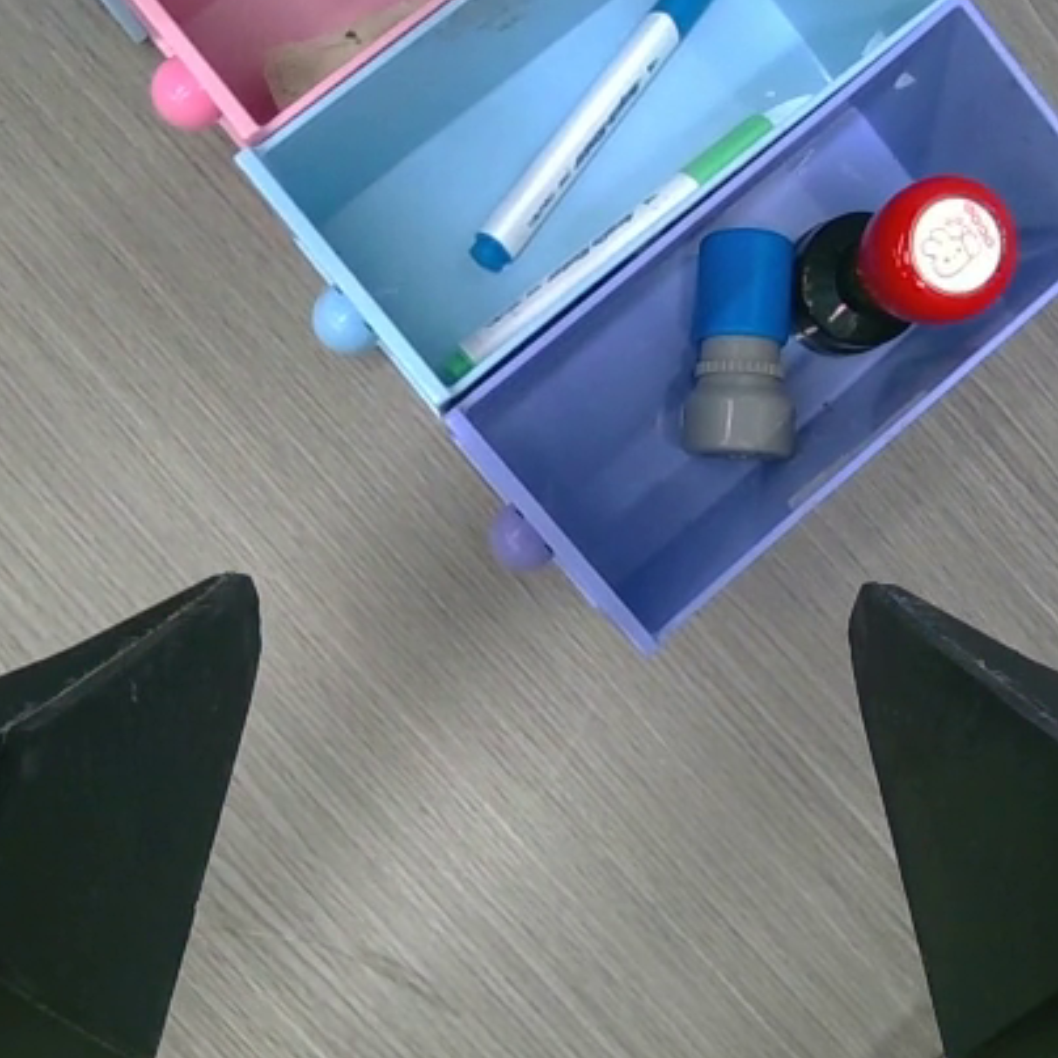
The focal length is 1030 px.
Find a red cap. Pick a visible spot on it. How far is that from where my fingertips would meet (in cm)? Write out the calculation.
Where the fingertips would meet: pixel (550, 604), depth ~ 14.9 cm
Red cap: pixel (941, 247), depth ~ 24.5 cm
Ahead = object depth - fingertip depth = 24.5 - 14.9 = 9.6 cm
Right of the fingertips ~ 9.2 cm
Down from the fingertips ~ -7.4 cm
Total distance = sqrt(ahead**2 + right**2 + down**2) = sqrt(9.6**2 + 9.2**2 + (-7.4)**2) = 15.2 cm
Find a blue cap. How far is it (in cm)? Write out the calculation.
Position in the image: (750, 265)
Edges: (745, 229), (745, 336)
Size in the image = 336 - 229 = 107 px
True size ~ 3.1 cm
Distance = focal length * true size / size in the image = 1030 * 3.1 / 107 = 29.8 cm
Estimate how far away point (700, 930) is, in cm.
31.6
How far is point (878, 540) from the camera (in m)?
0.32
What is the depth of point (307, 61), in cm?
29.5
